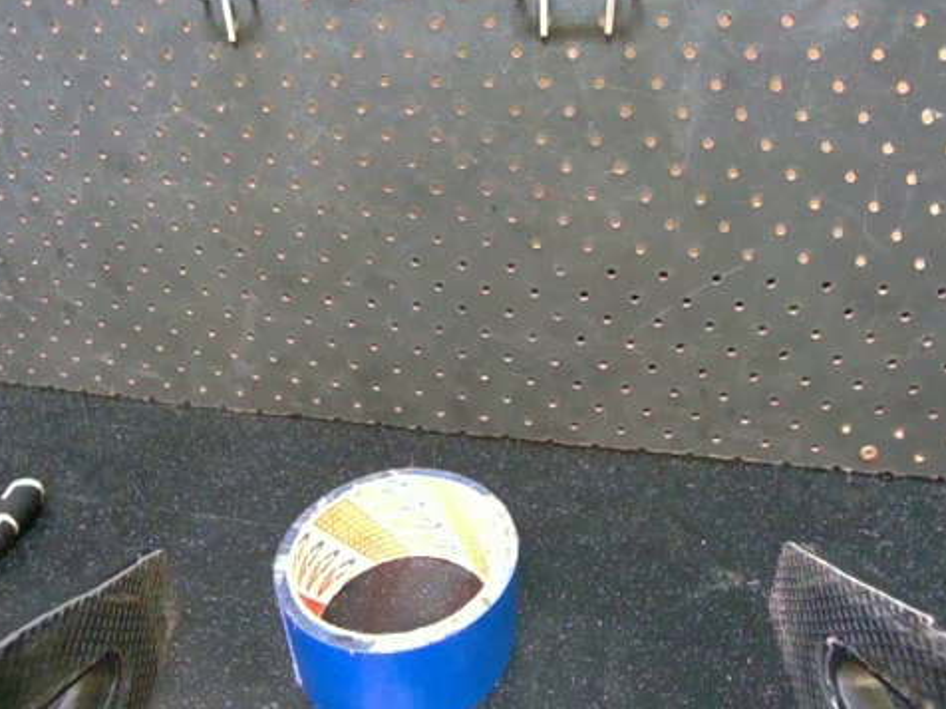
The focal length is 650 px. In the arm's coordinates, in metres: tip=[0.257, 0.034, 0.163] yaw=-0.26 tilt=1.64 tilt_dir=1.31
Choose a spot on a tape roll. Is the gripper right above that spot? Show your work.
Tape roll: at (408, 513)
Going straight down, the gripper lands: below the picture
Error right in the picture ≈ -0.041 m
Error up in the picture ≈ 0.136 m
Picture right, in the arm's axes = (cos(yaw), sin(yaw)) = (cos(-0.26), sin(-0.26)) = (0.966, -0.257)
Picture up, in the arm's axes = (-sin(yaw), cos(yaw)) = (0.257, 0.966)
Move = error right * picture right + error up * picture up = -0.041 * (0.966, -0.257) + 0.136 * (0.257, 0.966) = (-0.005, 0.142) m
Target = tip + move = (0.257, 0.034) + (-0.005, 0.142) = (0.252, 0.176) m
Length of the move = sqrt((-0.005)^2 + 0.142^2) = 0.142 m
Lined up (within 0.02 m)? 0.142 >= 0.02, so no
